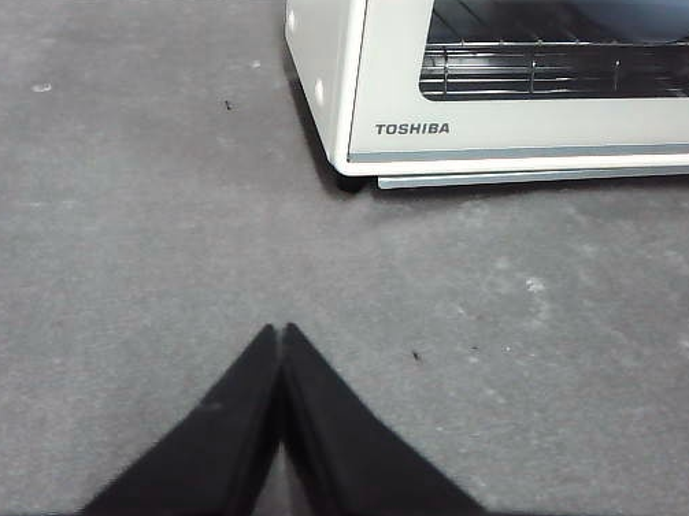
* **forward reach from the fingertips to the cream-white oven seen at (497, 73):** 22 centimeters.
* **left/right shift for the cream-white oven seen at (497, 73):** Right: 11 centimeters.
